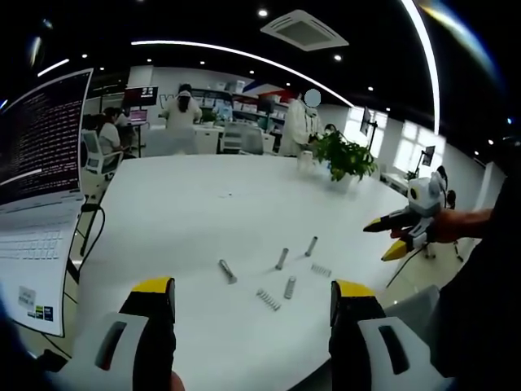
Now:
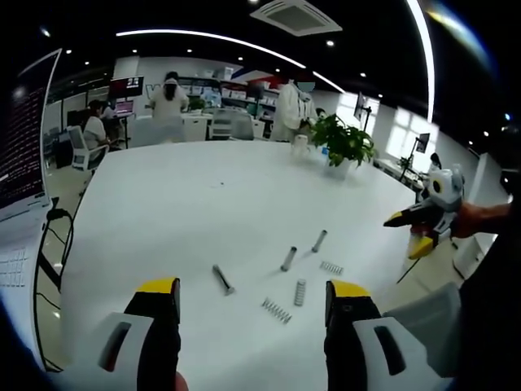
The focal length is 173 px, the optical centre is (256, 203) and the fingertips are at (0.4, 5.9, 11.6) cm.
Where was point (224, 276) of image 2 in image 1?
[228, 268]
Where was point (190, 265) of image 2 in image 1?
[198, 259]
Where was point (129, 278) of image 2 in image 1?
[143, 267]
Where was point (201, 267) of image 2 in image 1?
[208, 261]
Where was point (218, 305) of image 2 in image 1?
[221, 291]
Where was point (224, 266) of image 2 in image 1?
[228, 261]
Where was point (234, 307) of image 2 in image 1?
[235, 294]
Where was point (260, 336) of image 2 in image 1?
[253, 320]
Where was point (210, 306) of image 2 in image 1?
[214, 292]
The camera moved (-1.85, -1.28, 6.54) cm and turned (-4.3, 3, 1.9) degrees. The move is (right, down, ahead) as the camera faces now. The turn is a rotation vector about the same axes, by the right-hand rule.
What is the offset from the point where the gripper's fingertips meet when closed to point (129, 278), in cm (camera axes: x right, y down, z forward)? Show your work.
In image 1: (143, 267)
Lens distortion: too large to triangulate
Estimated depth ≈ 22.0 cm
Right of the camera ≈ -22.3 cm
Down from the camera ≈ 13.1 cm
Offset = (right, down, depth) - fingertips = (-22.3, 13.1, 22.0) - (0.4, 5.9, 11.6) = (-22.7, 7.2, 10.4) cm
Would the fingertips close on that exact spot? no
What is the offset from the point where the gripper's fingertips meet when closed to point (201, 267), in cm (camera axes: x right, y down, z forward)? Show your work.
In image 1: (208, 261)
Lens distortion: small
With the camera's turn undone = (208, 261) rotated by (4.3, -3, -1.9) degrees = (201, 249)
Disparity in y = 249 - 267 = -18 px
Pixels from centre = 249 - 203 = 46 px
Depth = (focal length * move down - pixels from centre * move ahead) / disparity = (173 * (-1.28) - 46 * 6.54) / (-18) = (-221.44 - 300.84) / (-18) = -522.28 / (-18) = 29.0 cm
Right of the camera ≈ -10.0 cm
Down from the camera ≈ 11.8 cm
Offset = (right, down, depth) - fingertips = (-10.0, 11.8, 29.0) - (0.4, 5.9, 11.6) = (-10.4, 5.9, 17.4) cm
Would the fingertips close on that exact spot? no
